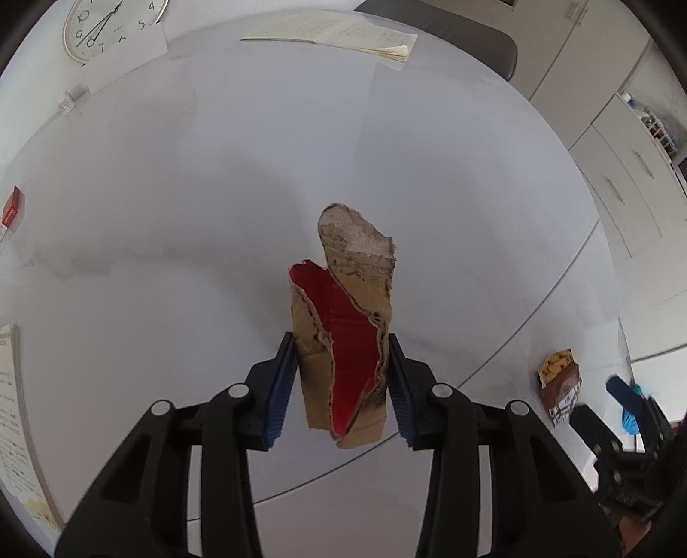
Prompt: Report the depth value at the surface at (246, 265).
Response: approximately 17.0 centimetres

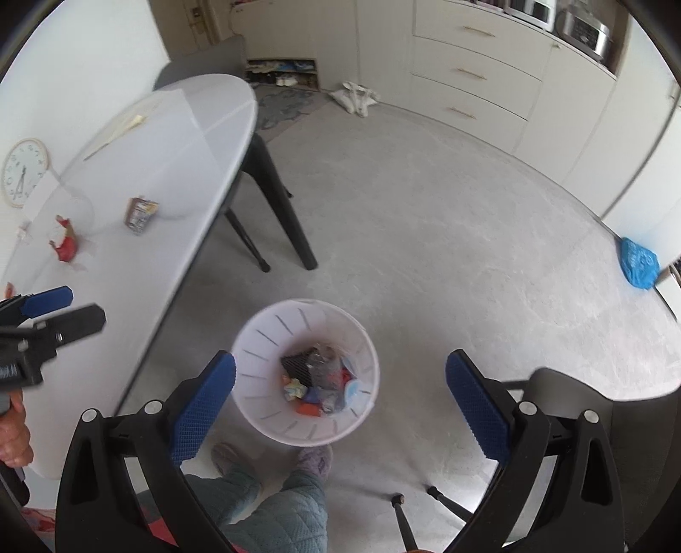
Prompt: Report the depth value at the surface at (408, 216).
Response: approximately 118.2 centimetres

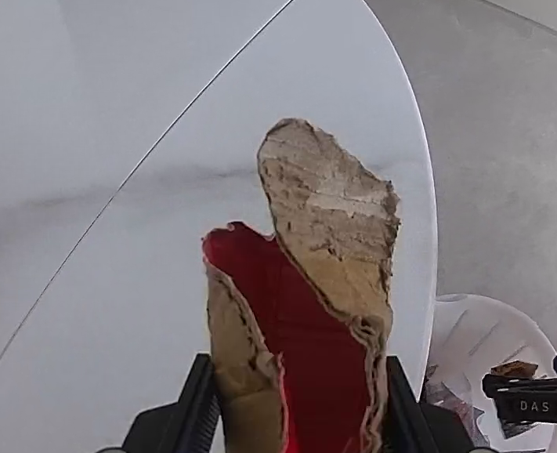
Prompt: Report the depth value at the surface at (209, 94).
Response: approximately 37.8 centimetres

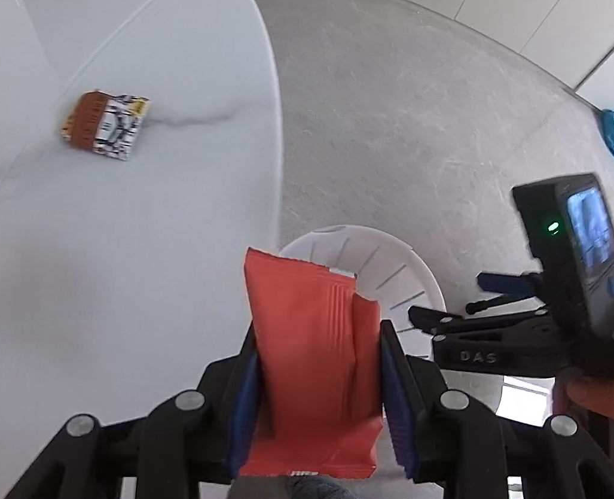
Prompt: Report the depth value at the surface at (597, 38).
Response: approximately 117.8 centimetres

